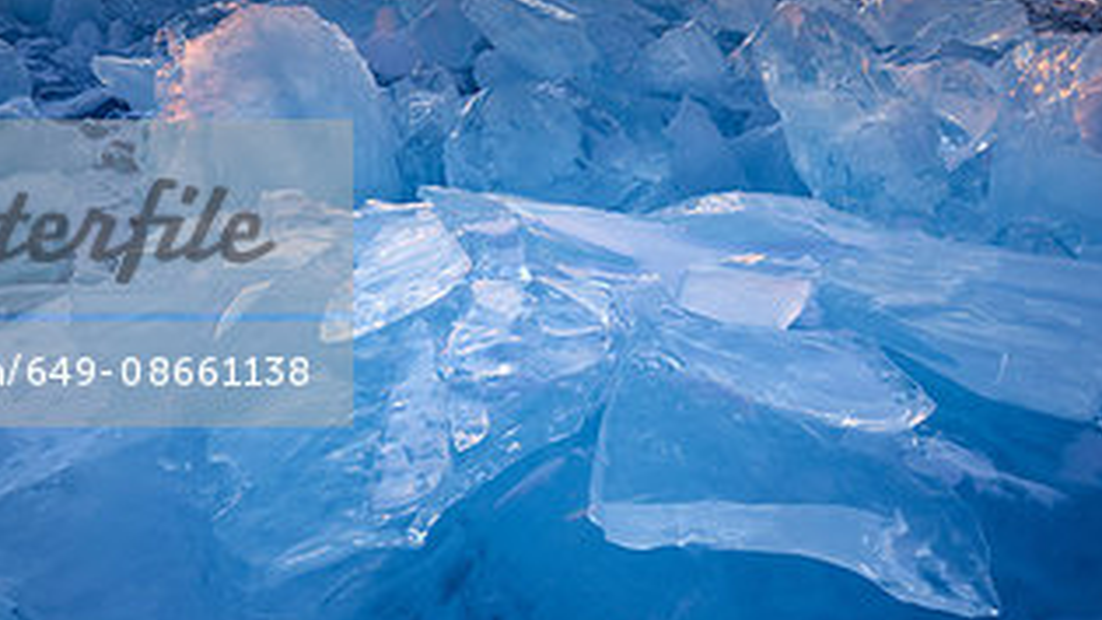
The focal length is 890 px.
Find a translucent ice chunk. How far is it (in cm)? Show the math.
Pixel: (785, 464)
Edges: (610, 404), (984, 544)
Apparent size = √((984 − 610)² + (544 − 404)²) = 399 px
Physical size ≈ 42.0 cm
Distance from the camera = focal length × physical size ÷ apparent size = 890 × 42.0 ÷ 399 = 93.7 cm
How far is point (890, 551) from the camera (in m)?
0.877
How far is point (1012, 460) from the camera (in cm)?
102.3
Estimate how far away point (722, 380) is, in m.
1.000
